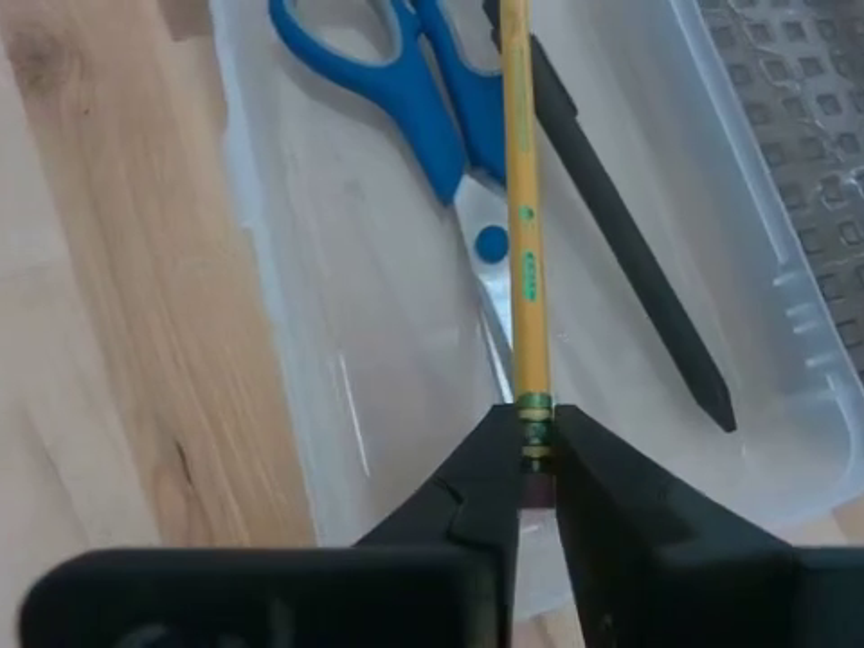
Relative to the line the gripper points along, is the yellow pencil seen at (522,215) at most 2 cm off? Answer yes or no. no
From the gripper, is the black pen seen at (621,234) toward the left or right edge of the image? right
